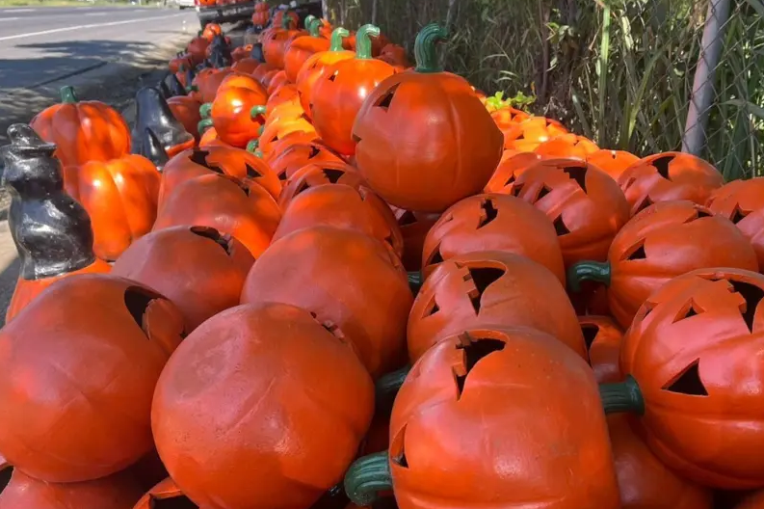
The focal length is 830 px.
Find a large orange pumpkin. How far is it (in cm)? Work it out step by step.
Position in the image: (497, 445)
Edge pixels: (353, 466), (608, 443)
Span in pixels = sqrt((608 - 353)^2 + (466 - 443)^2) = 256 px
Actual span ≈ 32.2 cm
Distance = focal length * actual span / span in pixels = 830 * 32.2 / 256 = 104.4 cm
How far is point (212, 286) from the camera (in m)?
1.518
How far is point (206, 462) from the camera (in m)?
1.127
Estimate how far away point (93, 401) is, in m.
1.227
